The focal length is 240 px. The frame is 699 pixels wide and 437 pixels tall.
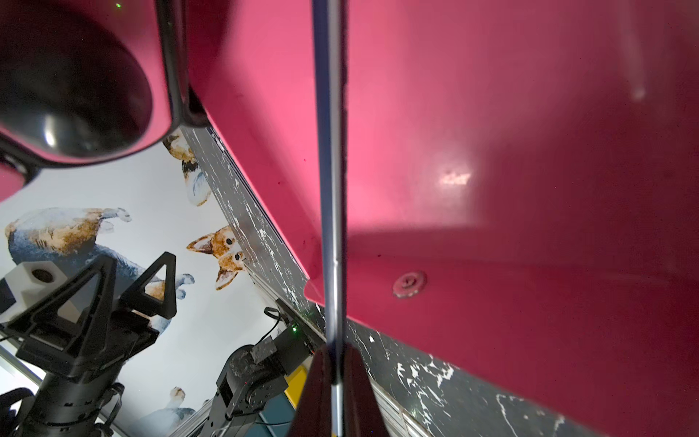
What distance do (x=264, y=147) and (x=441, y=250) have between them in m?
0.12

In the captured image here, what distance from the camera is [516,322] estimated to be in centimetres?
7.2

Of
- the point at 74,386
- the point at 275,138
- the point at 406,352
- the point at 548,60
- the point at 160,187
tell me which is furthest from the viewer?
the point at 160,187

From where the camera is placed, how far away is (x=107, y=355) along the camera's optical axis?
9.00 inches

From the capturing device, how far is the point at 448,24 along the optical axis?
0.07 metres

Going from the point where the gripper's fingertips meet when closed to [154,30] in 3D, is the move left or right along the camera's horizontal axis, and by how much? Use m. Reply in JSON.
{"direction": "left", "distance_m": 0.058}

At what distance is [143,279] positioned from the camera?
0.30 meters

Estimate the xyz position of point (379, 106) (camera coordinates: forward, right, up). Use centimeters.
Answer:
(9.2, 1.5, 4.0)

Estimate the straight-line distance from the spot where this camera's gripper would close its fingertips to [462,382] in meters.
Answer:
0.11

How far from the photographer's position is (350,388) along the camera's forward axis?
0.234 ft

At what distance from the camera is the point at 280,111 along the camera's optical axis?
0.13 m

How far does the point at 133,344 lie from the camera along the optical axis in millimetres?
261

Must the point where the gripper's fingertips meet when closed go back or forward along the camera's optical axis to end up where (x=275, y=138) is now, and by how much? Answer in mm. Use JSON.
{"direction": "forward", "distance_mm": 53}

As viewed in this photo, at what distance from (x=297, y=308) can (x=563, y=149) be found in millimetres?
422

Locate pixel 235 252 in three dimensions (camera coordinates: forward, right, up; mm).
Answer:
(676, -286, -79)

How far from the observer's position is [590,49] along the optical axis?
0.05 metres

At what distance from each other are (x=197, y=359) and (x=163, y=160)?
492 mm

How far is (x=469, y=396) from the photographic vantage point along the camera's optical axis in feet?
0.52

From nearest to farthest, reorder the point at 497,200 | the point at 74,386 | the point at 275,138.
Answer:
the point at 497,200 → the point at 275,138 → the point at 74,386

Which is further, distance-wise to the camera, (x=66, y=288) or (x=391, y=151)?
(x=66, y=288)

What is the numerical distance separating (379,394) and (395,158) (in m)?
0.29

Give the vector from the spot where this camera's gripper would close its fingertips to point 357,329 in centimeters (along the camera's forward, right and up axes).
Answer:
(15.9, 1.9, -5.4)

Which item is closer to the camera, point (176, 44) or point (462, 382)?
point (176, 44)

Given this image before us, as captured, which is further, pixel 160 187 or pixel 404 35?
pixel 160 187

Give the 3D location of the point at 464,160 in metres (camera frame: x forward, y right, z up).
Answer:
(0.082, 0.042, 0.019)

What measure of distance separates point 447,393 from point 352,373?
145 millimetres

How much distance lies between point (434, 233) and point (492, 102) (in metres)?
0.05
